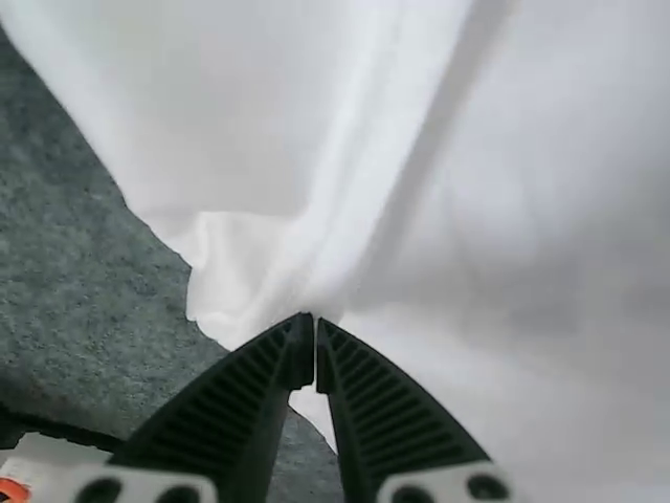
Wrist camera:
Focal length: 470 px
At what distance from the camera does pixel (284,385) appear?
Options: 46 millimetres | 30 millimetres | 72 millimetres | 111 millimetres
111 millimetres
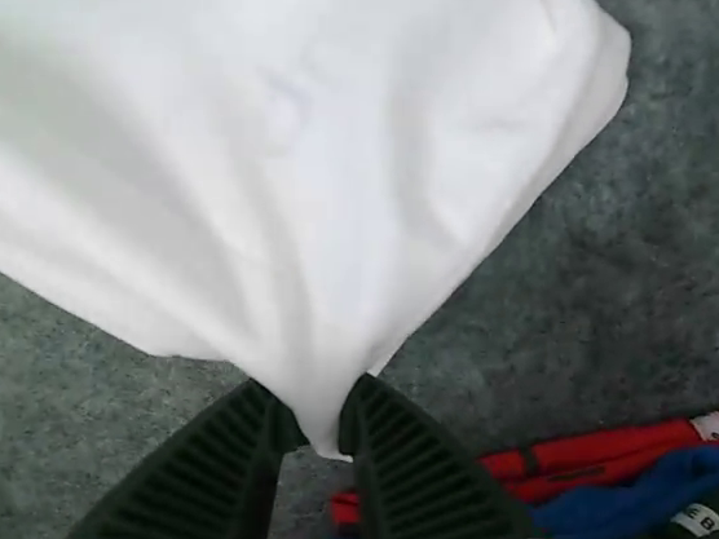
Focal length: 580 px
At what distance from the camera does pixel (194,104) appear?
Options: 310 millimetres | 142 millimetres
142 millimetres
